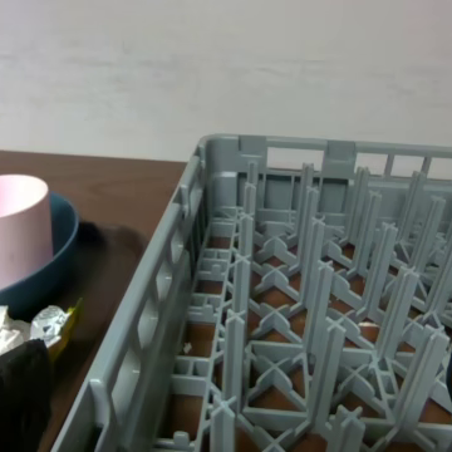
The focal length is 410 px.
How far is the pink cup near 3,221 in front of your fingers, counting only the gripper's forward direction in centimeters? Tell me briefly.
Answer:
The pink cup near 3,221: 19.7 cm.
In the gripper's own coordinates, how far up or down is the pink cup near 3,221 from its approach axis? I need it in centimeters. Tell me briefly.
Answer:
Move 5.0 cm down.
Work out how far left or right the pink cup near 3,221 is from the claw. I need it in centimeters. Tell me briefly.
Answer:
I'd say 17.5 cm to the left.
